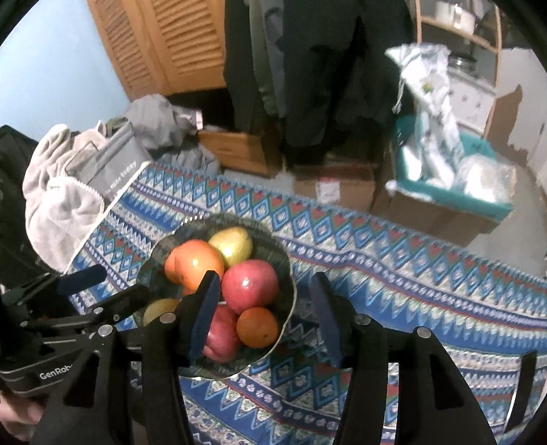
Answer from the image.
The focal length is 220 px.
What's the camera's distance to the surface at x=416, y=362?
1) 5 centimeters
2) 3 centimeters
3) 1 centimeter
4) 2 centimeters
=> 1)
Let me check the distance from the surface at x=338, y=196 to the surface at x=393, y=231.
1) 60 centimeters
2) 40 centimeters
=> 2)
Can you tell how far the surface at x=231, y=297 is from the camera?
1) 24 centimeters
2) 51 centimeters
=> 1)
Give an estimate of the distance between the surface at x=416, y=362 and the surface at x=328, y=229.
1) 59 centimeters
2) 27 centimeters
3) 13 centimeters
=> 2)
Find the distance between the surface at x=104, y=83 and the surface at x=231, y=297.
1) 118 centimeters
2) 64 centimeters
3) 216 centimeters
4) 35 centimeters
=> 1)
